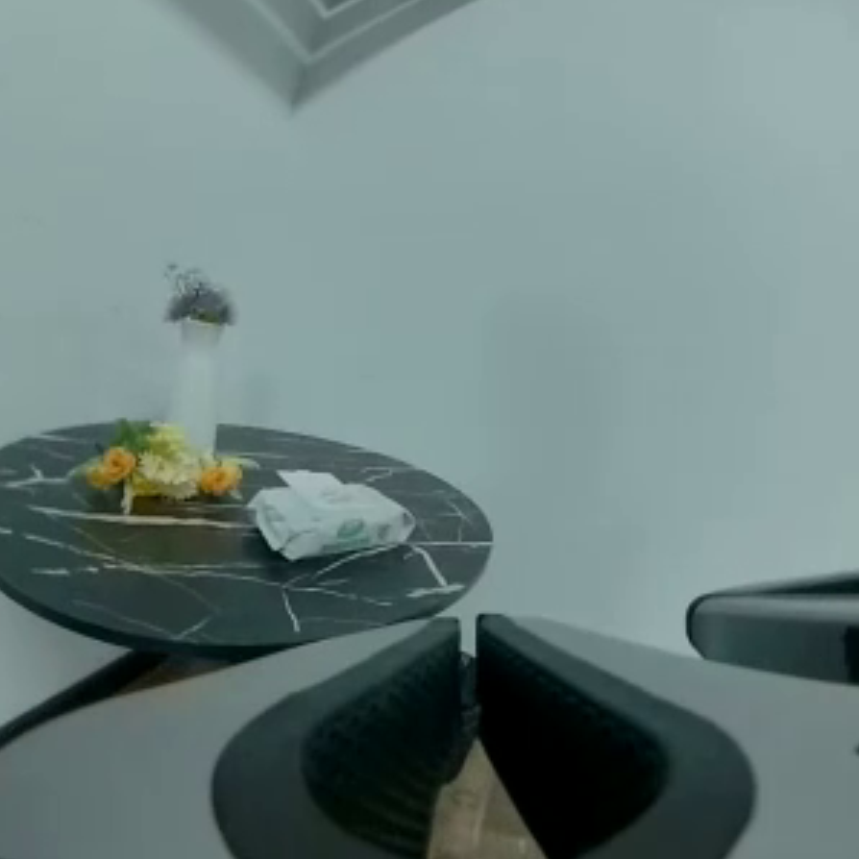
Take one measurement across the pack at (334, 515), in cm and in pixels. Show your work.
Physical span ≈ 19.7 cm
Edge pixels: (252, 515), (410, 515)
Span in pixels = 410 - 252 = 158 px
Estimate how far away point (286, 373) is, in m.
1.078
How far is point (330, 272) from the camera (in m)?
1.031
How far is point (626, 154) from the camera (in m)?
0.854
